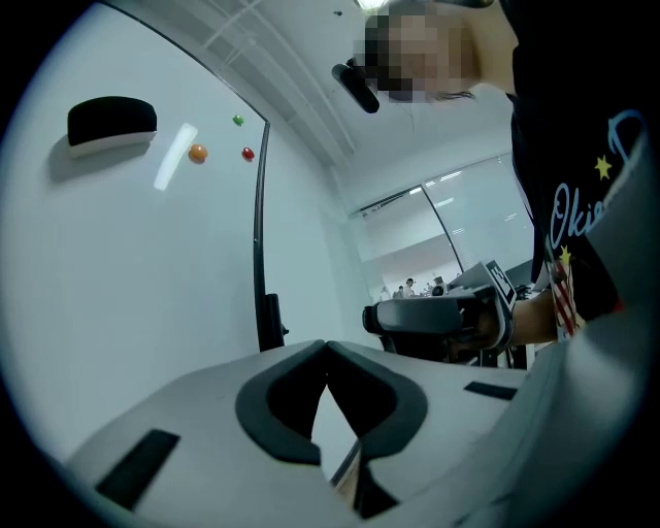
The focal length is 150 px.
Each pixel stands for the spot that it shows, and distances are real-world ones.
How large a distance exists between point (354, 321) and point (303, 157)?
6.564 ft

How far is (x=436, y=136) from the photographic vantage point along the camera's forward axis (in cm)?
165.9

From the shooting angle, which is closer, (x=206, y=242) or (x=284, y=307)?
(x=206, y=242)

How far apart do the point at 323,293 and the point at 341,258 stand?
0.673 metres

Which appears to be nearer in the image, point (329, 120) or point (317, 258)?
point (317, 258)

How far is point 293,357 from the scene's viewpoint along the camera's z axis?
0.265 ft

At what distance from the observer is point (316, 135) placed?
70.34 inches

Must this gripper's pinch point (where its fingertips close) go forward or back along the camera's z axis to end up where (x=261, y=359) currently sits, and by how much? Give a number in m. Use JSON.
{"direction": "back", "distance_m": 0.033}

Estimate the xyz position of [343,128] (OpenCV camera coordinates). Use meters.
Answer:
(0.214, -1.874, 1.781)

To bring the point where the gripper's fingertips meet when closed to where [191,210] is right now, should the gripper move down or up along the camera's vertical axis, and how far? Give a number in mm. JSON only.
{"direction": "up", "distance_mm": 115}

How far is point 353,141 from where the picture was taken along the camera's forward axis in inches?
85.33

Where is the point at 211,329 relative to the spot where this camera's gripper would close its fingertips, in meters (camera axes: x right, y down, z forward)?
(-0.133, 0.020, 0.025)

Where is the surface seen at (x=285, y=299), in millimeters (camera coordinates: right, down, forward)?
(-216, 191, 737)

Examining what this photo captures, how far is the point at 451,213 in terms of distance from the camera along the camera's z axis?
4.919 ft

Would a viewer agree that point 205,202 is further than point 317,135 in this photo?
No

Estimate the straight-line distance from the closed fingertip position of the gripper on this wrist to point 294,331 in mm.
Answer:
693

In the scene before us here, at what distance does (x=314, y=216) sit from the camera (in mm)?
1395

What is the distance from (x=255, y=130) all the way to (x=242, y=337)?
0.470 metres

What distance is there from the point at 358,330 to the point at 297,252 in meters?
0.991

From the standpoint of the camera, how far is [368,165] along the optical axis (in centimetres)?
211.6

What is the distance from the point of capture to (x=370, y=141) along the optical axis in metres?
2.144

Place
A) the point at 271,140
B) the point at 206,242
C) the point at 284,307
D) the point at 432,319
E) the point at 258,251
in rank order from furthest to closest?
1. the point at 271,140
2. the point at 284,307
3. the point at 258,251
4. the point at 206,242
5. the point at 432,319

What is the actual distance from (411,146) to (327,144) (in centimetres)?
126.2

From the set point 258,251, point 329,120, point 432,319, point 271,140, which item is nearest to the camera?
point 432,319

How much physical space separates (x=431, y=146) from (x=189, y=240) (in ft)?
9.164

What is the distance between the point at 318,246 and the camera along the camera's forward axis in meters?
1.262

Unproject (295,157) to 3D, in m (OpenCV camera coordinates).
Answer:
(-0.361, -1.129, 1.476)
